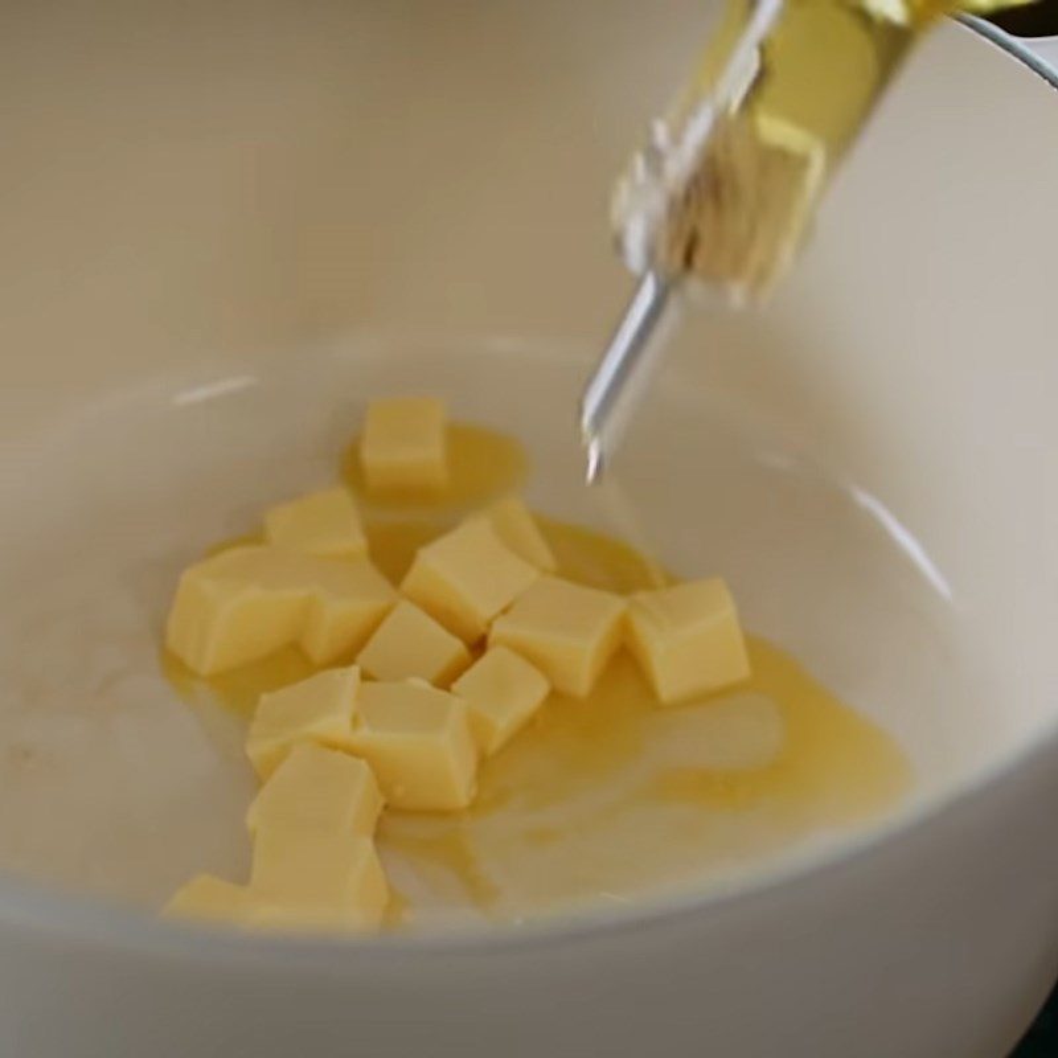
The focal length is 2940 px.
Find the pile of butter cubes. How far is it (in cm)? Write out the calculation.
Position in the image: (405, 668)
Endpoints: (171, 902), (718, 581)
Span in the image = √((718 − 171)² + (902 − 581)²) = 634 px
Real span ≈ 10.5 cm
Depth = focal length × real span ÷ span in the image = 2940 × 10.5 ÷ 634 = 48.7 cm
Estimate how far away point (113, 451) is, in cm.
54.0
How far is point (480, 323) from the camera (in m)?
0.563
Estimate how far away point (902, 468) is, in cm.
52.9
